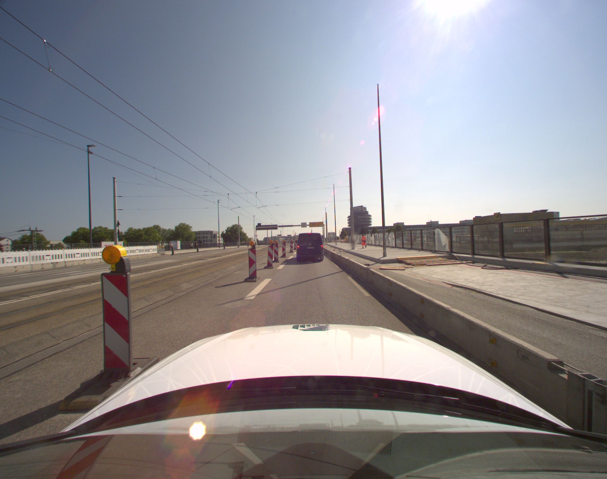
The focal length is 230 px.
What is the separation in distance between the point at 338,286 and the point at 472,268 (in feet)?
24.1

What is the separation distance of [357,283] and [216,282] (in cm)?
504

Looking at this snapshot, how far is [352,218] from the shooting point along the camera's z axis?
27014 mm

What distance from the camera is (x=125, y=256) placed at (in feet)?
78.4

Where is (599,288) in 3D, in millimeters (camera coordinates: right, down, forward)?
(8075, 1377, 6287)

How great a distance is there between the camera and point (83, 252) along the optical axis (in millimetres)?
19661

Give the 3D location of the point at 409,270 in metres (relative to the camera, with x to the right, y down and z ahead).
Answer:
(5.01, 1.54, 11.14)

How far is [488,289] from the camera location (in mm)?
6880

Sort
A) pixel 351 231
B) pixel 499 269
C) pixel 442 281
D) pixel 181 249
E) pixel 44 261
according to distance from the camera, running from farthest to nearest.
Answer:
1. pixel 181 249
2. pixel 351 231
3. pixel 44 261
4. pixel 499 269
5. pixel 442 281

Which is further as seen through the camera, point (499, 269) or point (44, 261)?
point (44, 261)

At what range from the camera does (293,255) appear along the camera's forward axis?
21.2 meters

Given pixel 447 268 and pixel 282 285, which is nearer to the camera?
pixel 282 285

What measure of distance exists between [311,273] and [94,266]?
19231 millimetres

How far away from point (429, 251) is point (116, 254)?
29483 mm

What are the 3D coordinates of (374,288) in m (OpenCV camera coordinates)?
(1.97, 1.47, 6.70)

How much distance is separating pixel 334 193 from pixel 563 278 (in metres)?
39.1

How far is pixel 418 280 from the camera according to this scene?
8019 mm

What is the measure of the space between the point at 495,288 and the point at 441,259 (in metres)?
6.52

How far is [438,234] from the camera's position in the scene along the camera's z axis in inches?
679

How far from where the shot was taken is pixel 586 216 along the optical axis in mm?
8413

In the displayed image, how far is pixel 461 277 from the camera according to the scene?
28.3 feet

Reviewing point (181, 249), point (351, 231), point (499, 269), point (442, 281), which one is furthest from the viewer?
point (181, 249)

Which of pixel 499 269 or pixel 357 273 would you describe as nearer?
pixel 357 273
